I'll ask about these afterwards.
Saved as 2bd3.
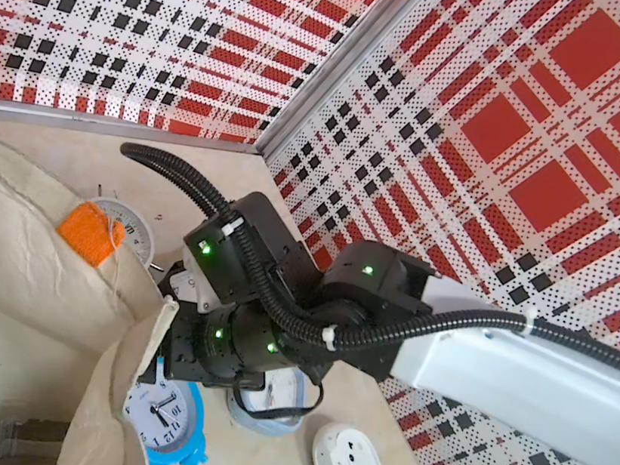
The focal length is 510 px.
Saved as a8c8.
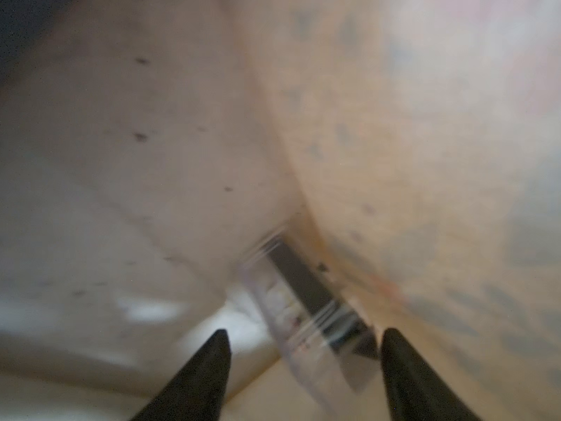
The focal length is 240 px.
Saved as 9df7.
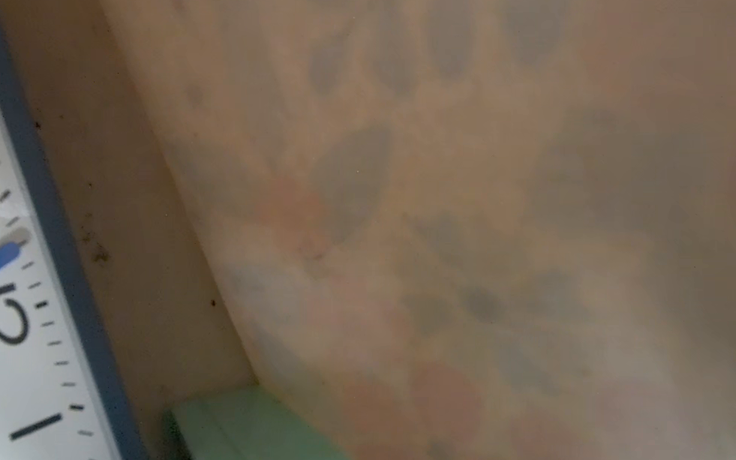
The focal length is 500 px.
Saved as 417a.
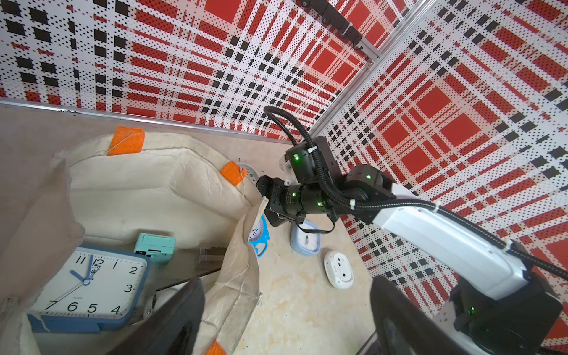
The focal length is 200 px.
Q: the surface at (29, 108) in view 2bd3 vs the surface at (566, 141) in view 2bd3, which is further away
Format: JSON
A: {"answer": "surface at (566, 141) in view 2bd3"}
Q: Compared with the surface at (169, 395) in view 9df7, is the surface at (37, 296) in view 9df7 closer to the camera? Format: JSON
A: {"answer": true}
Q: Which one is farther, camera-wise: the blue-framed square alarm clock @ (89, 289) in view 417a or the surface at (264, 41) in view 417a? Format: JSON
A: {"answer": "surface at (264, 41) in view 417a"}
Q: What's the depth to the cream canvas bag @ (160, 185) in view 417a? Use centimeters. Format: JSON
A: {"answer_cm": 35.3}
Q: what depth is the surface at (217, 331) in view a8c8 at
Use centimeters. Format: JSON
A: {"answer_cm": 9.3}
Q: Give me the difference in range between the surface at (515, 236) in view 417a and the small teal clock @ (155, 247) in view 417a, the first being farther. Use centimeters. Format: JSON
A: {"answer_cm": 16.0}
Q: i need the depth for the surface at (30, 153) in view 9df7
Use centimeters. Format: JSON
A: {"answer_cm": 9.1}
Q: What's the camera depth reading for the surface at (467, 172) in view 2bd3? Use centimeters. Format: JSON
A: {"answer_cm": 81.3}
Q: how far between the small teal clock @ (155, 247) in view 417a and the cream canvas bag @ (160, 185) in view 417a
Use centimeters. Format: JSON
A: {"answer_cm": 10.4}
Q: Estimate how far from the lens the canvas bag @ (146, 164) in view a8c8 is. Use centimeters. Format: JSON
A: {"answer_cm": 7.6}
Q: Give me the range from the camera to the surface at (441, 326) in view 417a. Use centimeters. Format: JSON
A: {"answer_cm": 32.1}
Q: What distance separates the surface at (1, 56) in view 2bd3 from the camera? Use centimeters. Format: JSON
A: {"answer_cm": 59.1}
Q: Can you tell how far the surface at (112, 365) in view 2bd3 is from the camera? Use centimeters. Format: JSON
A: {"answer_cm": 31.5}
